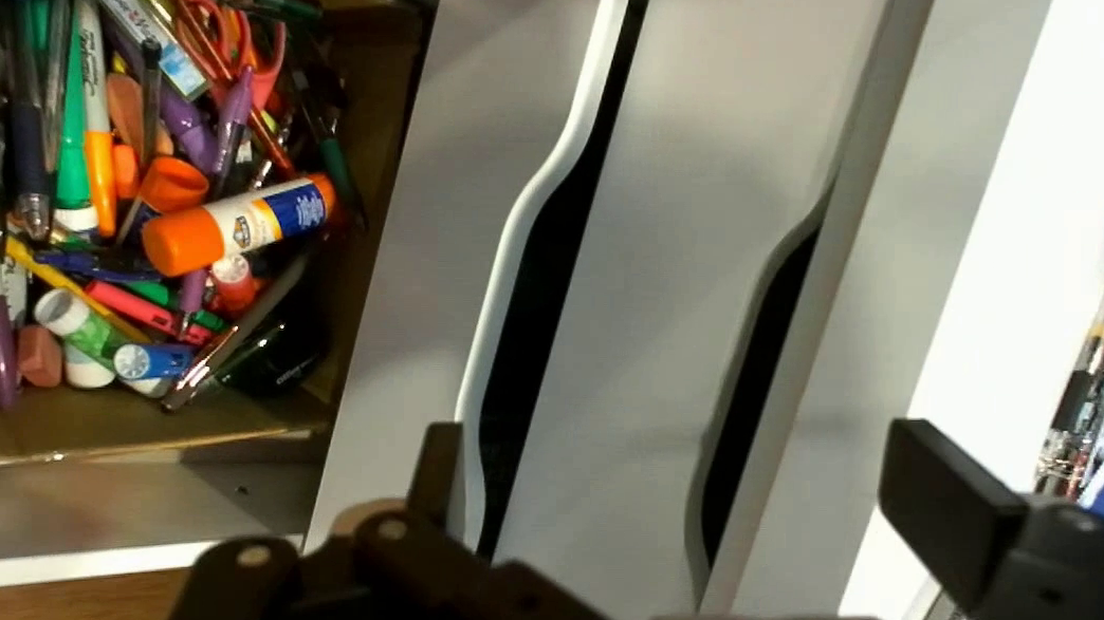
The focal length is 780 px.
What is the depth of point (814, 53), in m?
0.276
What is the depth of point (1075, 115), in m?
0.275
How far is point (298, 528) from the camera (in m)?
0.432
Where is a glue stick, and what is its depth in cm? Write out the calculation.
Pixel: (196, 236)
Edge pixels: (146, 253), (334, 195)
Span in the image = √((334 - 146)² + (253 - 195)²) = 197 px
Actual span ≈ 9.8 cm
Distance from the camera = focal length × actual span / span in the image = 780 × 9.8 / 197 = 38.8 cm
